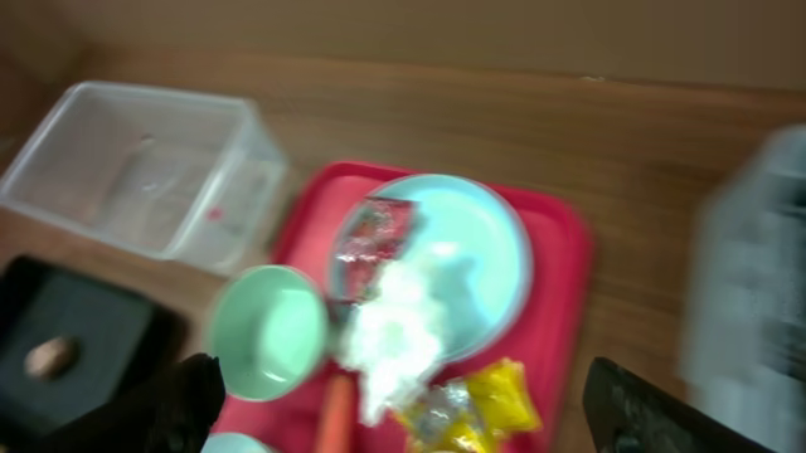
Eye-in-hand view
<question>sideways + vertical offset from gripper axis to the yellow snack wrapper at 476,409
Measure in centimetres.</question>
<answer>6.0 cm right, then 19.2 cm down</answer>
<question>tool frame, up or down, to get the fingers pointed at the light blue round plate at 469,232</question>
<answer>Down</answer>
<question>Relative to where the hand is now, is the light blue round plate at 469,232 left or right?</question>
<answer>Right</answer>
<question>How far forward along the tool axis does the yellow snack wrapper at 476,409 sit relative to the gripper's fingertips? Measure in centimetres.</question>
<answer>About 15.8 cm</answer>
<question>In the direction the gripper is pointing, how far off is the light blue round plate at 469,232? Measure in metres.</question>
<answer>About 0.286 m</answer>
